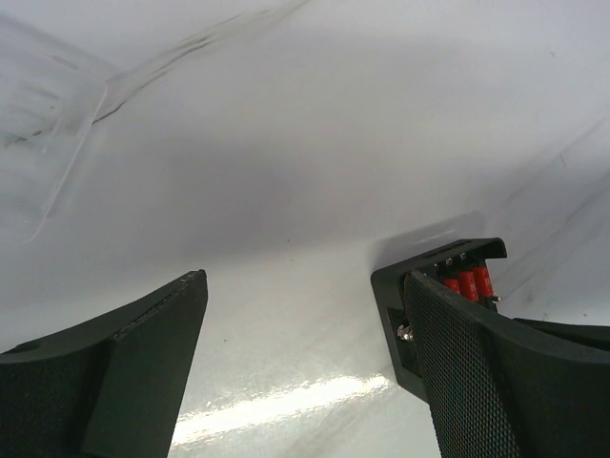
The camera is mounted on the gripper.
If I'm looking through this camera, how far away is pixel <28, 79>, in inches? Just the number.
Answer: 7.4
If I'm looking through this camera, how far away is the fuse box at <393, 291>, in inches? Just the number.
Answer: 8.9
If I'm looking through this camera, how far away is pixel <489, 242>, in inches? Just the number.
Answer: 9.7
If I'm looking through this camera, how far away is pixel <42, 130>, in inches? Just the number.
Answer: 7.4
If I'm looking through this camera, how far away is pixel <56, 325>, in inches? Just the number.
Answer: 7.4
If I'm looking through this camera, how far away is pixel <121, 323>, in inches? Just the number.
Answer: 3.5
